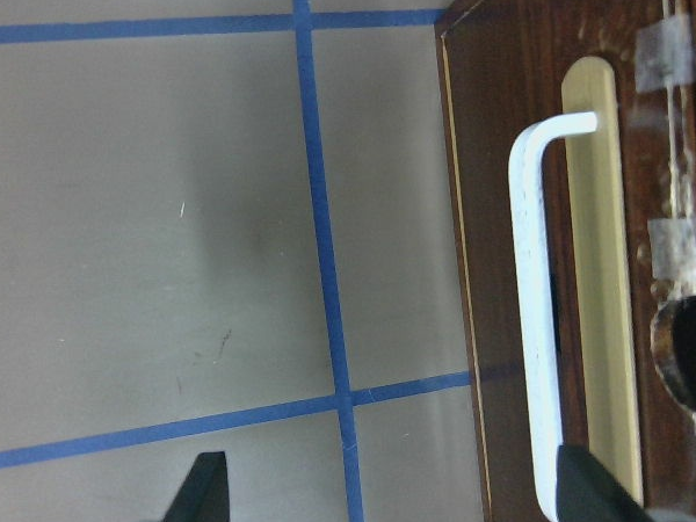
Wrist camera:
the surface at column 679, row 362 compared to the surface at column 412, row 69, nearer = The surface at column 679, row 362
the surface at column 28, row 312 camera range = 31 cm
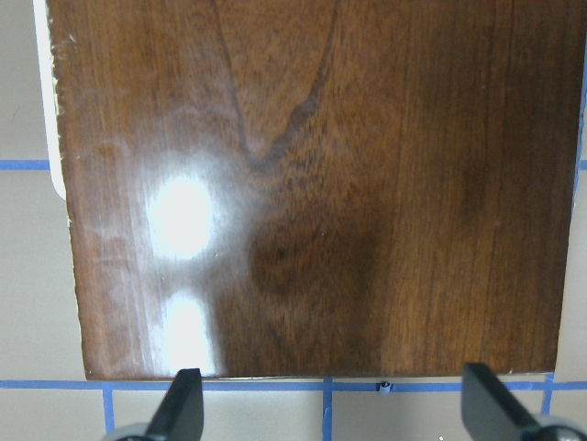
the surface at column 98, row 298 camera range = 23 cm
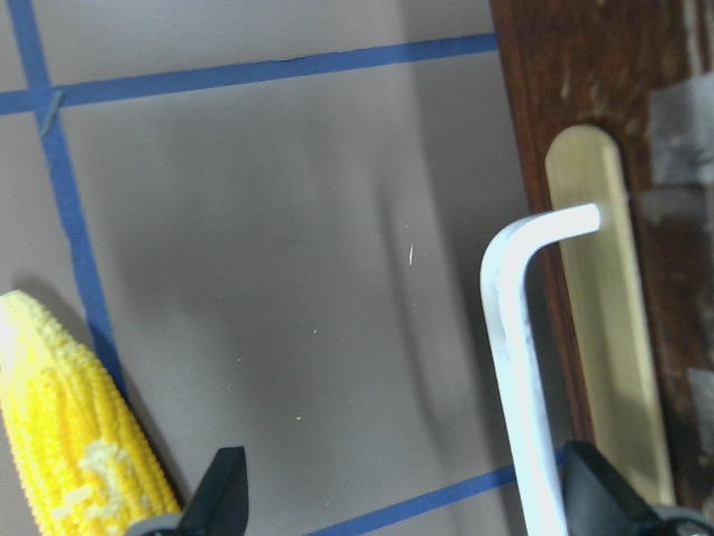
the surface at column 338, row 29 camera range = 27 cm
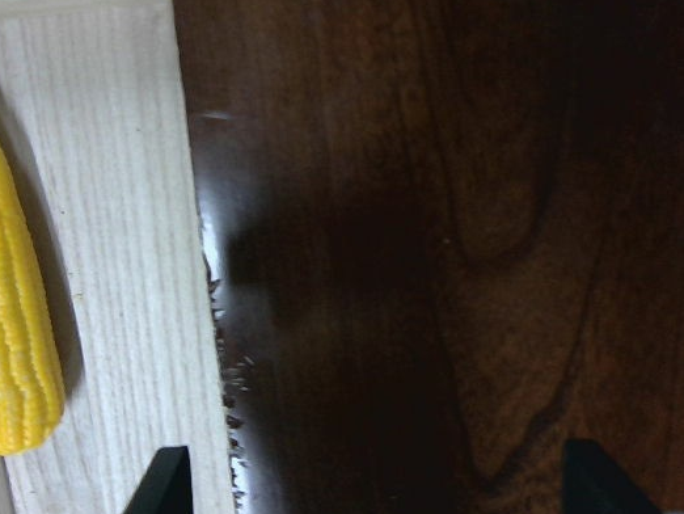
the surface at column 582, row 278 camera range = 17 cm
